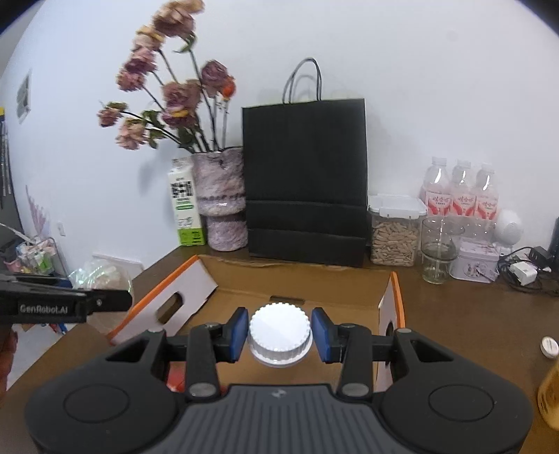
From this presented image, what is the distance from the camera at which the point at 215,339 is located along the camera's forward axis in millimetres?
97

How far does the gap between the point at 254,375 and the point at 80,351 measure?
0.301 meters

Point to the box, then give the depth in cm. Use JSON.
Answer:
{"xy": [297, 297], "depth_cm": 42.0}

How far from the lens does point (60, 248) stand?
4.127 ft

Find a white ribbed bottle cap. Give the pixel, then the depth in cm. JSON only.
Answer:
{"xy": [279, 334], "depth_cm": 11.9}

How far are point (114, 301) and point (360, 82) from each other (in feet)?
1.896

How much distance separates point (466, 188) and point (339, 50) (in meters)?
0.406

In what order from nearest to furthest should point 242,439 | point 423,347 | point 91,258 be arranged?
point 242,439, point 423,347, point 91,258

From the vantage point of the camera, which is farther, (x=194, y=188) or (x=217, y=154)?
(x=194, y=188)

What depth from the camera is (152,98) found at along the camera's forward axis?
24.78 inches

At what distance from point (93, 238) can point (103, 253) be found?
93 mm

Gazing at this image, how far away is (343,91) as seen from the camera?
1.561 feet

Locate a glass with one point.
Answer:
[436,255]

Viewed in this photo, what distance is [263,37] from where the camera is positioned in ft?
1.518

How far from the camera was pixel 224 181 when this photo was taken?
54.1 centimetres

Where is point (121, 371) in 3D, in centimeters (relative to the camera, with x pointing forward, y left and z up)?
(5.5, 4.3, -3.2)

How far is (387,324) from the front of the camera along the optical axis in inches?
12.17

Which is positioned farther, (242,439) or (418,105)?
(418,105)

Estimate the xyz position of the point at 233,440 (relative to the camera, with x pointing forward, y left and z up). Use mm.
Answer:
(38, 9, -35)

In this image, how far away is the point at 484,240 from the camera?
438 millimetres
